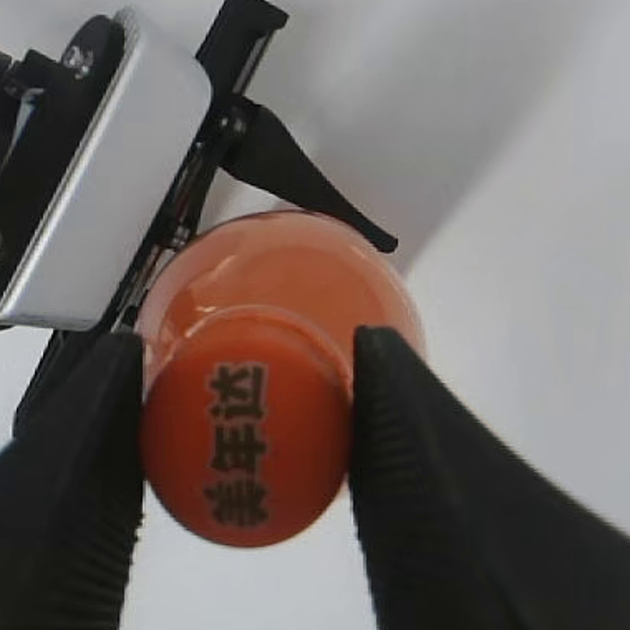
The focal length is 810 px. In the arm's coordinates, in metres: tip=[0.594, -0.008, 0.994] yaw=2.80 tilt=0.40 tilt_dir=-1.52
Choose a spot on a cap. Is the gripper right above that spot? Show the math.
Cap: pixel (247, 438)
Going straight down, the gripper lands at: (251, 395)
Gap right in the image: about 0.002 m
Gap up in the image: about -0.002 m
Image right, in the arm's axes = (cos(yaw), sin(yaw)) = (cos(2.80), sin(2.80)) = (-0.942, 0.335)
Image up, in the arm's axes = (-sin(yaw), cos(yaw)) = (-0.335, -0.942)
Move = gap right * image right + gap up * image up = 0.002 * (-0.942, 0.335) + (-0.002) * (-0.335, -0.942) = (-0.001, 0.003) m
New position = tip + move = (0.594, -0.008) + (-0.001, 0.003) = (0.593, -0.005) m
Distance to move = sqrt((-0.001)^2 + 0.003^2) = 0.003 m
Lined up (within 0.02 m)? 0.003 < 0.02, so yes
